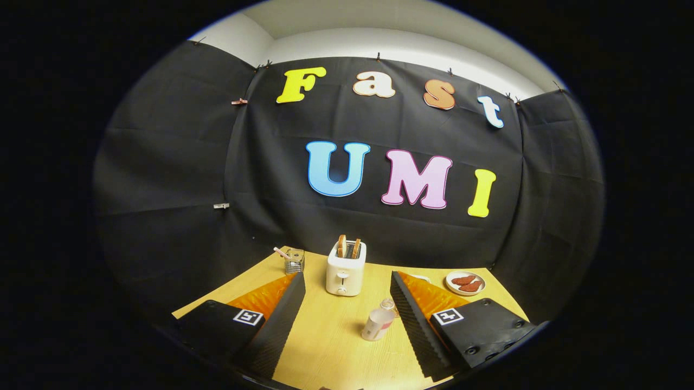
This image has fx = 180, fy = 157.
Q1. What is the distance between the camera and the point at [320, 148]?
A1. It's 86.5 centimeters away.

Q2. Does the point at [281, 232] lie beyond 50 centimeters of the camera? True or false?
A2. True

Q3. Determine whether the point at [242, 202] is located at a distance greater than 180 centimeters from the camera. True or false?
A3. False

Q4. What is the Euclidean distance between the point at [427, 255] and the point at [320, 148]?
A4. It comes to 88.7 centimeters.

